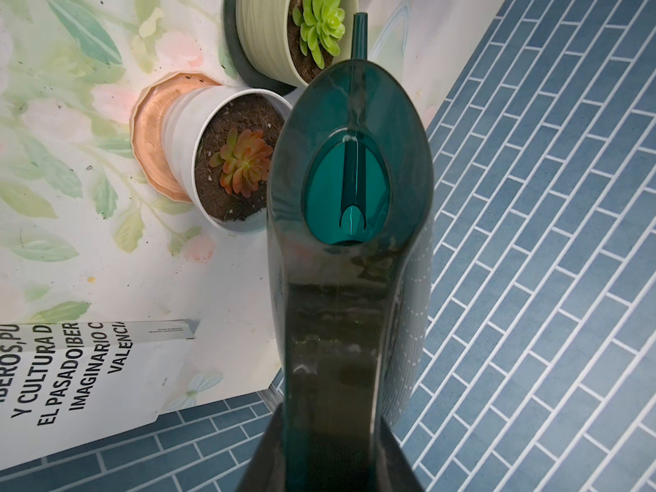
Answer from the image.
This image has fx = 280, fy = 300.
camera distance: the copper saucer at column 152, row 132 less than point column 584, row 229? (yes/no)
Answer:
yes
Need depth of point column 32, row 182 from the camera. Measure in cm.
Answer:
about 24.7 centimeters
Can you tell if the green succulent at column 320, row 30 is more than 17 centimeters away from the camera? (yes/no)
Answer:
yes
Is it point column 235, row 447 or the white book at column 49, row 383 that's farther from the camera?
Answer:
point column 235, row 447
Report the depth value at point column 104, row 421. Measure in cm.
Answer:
about 36.8 centimeters
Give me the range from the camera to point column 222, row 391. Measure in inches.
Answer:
about 24.1 inches
